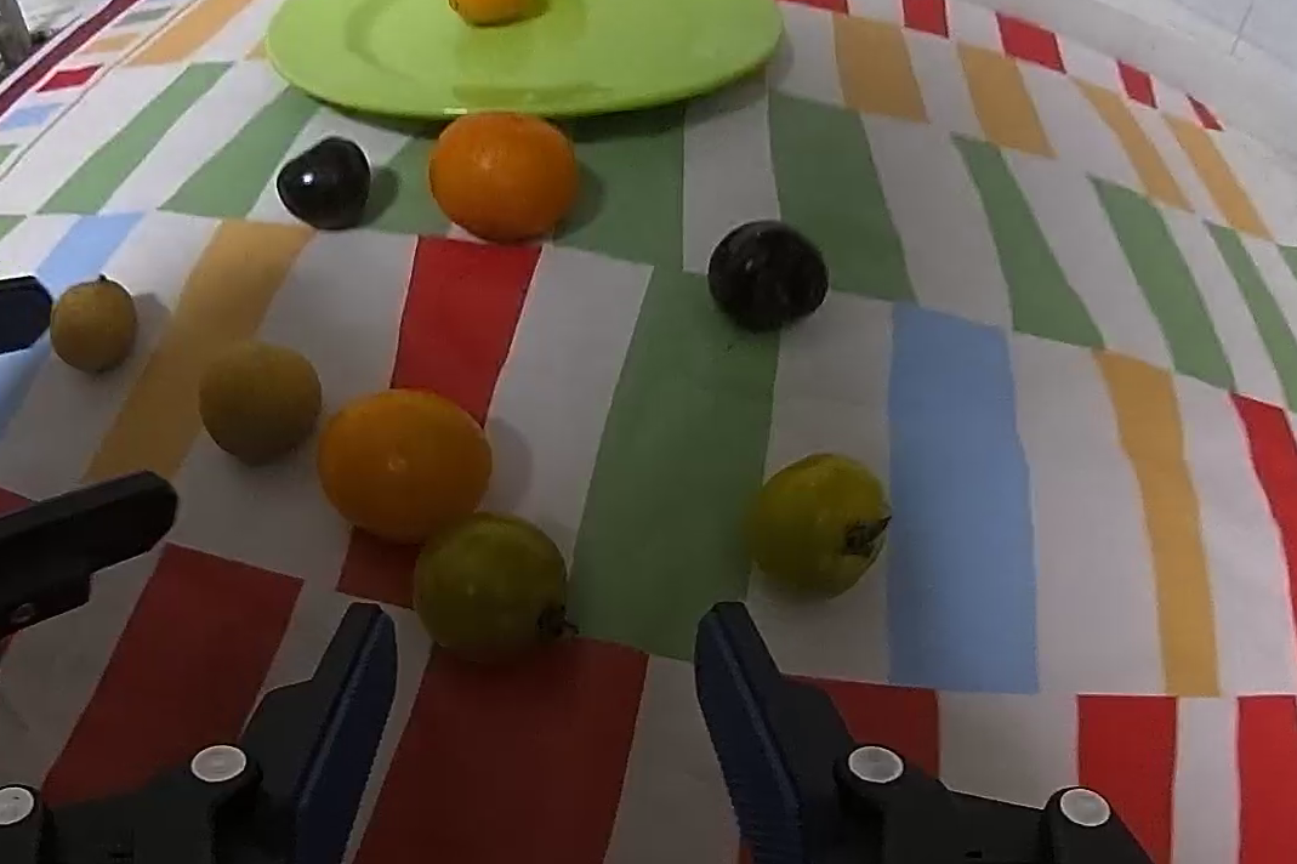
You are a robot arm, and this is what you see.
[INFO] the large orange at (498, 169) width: 0.041 metres
